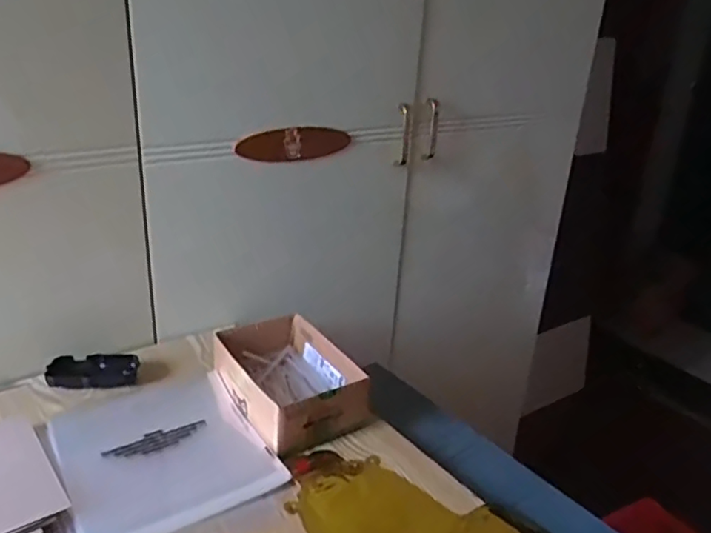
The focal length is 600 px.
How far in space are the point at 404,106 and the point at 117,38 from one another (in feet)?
1.558

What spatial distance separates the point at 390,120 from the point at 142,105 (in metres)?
0.409

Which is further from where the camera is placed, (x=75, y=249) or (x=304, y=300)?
(x=304, y=300)

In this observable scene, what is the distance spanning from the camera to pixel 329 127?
0.935 metres

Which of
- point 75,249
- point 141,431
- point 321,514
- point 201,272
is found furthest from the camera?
point 201,272

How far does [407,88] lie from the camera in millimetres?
1000

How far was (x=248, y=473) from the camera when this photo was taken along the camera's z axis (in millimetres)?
635

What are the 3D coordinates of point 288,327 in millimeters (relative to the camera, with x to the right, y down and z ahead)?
(-93, 84, 817)

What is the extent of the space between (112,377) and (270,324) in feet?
0.718

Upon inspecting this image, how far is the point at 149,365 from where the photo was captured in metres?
0.815

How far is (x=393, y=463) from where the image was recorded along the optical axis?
0.678 meters

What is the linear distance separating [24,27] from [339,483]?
610 millimetres

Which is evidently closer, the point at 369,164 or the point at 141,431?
the point at 141,431

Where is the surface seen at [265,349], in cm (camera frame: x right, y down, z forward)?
(-11.9, 11.0, 78.2)

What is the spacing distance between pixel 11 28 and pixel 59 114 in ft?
0.334

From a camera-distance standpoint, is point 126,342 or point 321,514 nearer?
point 321,514

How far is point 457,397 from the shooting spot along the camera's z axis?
1.770 meters

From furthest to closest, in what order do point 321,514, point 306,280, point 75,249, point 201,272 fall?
point 306,280 → point 201,272 → point 75,249 → point 321,514

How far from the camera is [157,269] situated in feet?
2.817

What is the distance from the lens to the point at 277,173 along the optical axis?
0.952m

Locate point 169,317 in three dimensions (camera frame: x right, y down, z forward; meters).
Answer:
(-0.282, 0.078, 0.891)

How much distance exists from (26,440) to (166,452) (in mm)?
153

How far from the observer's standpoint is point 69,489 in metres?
0.585
